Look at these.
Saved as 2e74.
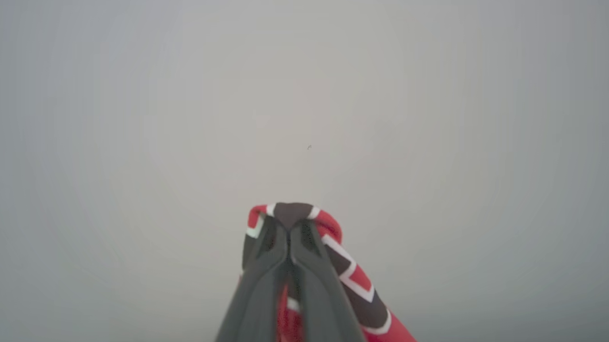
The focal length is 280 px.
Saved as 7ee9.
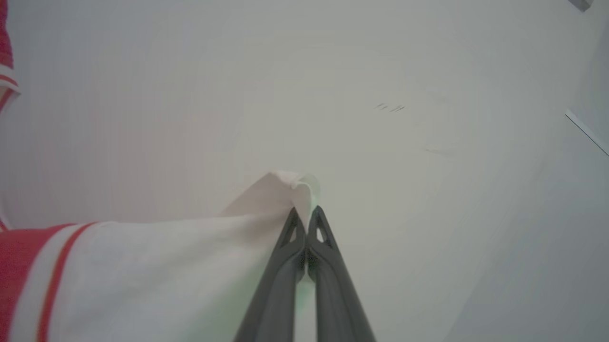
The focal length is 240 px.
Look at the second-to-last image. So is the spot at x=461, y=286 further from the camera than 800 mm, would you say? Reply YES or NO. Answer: NO.
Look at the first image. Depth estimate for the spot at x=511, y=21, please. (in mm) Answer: The camera is 349 mm from the spot at x=511, y=21.
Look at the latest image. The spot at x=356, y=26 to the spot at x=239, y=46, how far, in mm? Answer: That's roughly 172 mm.
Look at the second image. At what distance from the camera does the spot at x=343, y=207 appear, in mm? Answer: 406 mm.
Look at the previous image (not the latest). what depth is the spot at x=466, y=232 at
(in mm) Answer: The spot at x=466, y=232 sits about 487 mm away.
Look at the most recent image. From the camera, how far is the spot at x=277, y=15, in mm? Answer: I'd say 339 mm.
